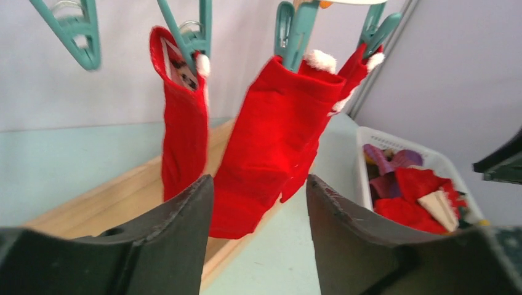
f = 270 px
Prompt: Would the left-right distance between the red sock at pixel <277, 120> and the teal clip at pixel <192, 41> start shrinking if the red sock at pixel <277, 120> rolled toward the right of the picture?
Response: No.

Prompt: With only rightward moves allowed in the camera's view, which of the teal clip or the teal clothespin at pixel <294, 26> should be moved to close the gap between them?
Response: The teal clip.

